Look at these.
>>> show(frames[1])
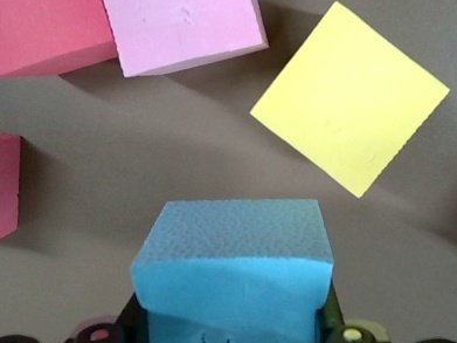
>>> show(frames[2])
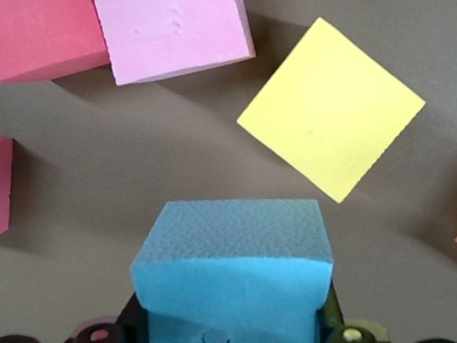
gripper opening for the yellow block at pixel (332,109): 2.4 inches
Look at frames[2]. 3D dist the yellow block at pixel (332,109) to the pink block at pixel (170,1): 3.4 inches
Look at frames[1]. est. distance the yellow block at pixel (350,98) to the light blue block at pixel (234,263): 3.8 inches
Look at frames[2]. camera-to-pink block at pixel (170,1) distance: 7.9 inches
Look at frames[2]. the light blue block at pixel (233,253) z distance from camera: 5.0 inches
